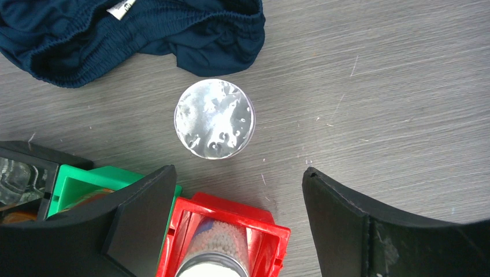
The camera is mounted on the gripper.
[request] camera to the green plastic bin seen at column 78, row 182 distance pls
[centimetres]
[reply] about 26.8 centimetres
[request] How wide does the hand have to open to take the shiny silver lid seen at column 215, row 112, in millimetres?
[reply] about 56 millimetres
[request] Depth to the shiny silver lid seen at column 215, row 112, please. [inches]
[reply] about 6.9 inches
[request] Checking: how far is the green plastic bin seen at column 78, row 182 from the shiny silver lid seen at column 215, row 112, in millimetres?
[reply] about 194 millimetres
